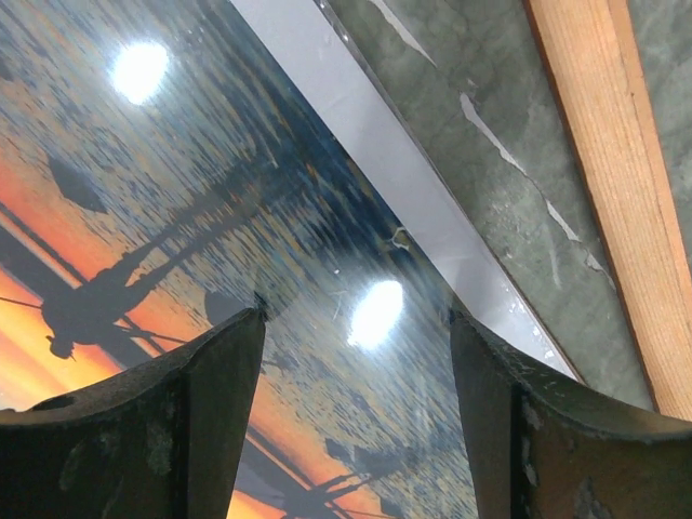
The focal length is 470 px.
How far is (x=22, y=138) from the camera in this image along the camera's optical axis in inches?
5.34

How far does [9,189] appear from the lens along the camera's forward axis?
143 millimetres

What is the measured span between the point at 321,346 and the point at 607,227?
3.88 inches

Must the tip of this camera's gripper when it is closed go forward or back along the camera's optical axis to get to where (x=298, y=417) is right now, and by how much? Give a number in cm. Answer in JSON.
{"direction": "forward", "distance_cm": 2.8}

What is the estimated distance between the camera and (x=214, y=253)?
0.483ft

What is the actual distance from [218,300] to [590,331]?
0.411 ft

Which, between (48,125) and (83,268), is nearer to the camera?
(48,125)

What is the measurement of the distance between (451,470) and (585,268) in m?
0.098

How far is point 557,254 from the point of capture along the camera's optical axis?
0.142 meters

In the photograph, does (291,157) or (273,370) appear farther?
(273,370)

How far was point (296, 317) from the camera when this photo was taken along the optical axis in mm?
156

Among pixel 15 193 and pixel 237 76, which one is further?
pixel 15 193

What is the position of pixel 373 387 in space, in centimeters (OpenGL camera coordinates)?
(1.0, -4.6, -16.8)

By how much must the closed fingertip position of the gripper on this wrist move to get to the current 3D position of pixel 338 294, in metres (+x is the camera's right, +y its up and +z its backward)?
(-0.005, 0.007, -0.001)

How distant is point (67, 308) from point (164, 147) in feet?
0.233

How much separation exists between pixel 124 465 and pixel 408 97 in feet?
0.342

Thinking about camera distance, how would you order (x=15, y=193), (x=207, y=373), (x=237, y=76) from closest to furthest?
(x=207, y=373) < (x=237, y=76) < (x=15, y=193)

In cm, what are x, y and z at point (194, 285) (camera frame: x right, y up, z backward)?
(-4.9, -0.9, -15.4)

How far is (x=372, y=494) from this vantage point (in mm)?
195

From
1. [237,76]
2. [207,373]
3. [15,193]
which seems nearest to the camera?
[207,373]

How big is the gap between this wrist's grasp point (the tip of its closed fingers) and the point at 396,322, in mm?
15

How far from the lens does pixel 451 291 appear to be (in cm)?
14.6

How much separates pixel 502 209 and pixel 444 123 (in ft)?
0.102

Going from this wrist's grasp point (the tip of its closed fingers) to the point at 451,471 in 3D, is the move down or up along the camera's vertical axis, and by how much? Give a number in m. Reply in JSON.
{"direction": "down", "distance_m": 0.067}

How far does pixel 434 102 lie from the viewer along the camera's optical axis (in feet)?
0.408

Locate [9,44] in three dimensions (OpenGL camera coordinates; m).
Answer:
(-0.086, 0.055, -0.124)

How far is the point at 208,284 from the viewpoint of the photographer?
0.502 feet
